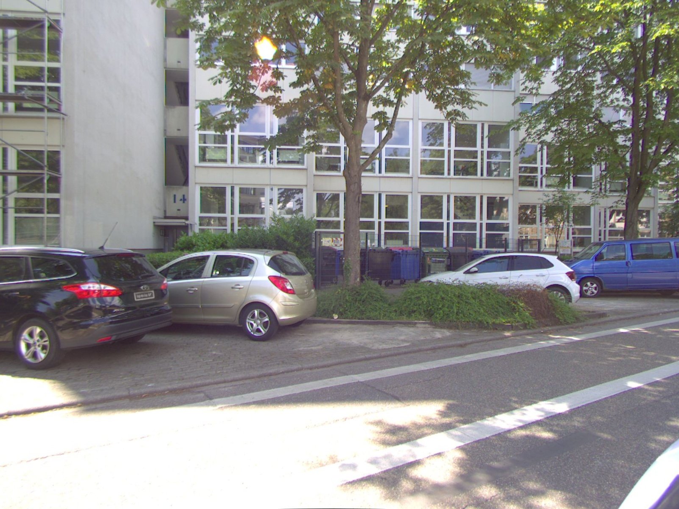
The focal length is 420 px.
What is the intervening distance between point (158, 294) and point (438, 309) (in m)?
5.18

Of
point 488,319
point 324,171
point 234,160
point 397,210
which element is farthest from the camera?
point 397,210

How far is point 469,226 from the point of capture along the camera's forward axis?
2231 centimetres

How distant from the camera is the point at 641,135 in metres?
16.2

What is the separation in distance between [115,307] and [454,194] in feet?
78.7

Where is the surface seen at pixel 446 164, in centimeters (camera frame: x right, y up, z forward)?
(560, 451, 2207)

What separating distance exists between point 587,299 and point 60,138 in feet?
53.3

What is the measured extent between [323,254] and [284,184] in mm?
5352

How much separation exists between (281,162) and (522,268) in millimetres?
12686

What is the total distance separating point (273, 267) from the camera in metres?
6.95

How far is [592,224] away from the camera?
26952mm

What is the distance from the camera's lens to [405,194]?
23494 mm

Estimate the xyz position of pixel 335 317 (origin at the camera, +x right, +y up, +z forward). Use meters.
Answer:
(-0.09, -1.26, 8.79)

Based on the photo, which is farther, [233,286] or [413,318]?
[413,318]

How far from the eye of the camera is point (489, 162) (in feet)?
78.8

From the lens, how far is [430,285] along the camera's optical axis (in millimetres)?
9102

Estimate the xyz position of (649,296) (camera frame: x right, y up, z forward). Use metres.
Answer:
(9.94, -1.29, 13.65)

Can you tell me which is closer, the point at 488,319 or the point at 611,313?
the point at 488,319

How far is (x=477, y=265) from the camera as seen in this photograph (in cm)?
1086

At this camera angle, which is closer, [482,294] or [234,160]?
[482,294]

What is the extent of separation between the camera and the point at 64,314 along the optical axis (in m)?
5.16

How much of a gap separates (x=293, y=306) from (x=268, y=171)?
44.8 feet

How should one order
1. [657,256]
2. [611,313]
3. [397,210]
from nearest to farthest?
[611,313] → [657,256] → [397,210]
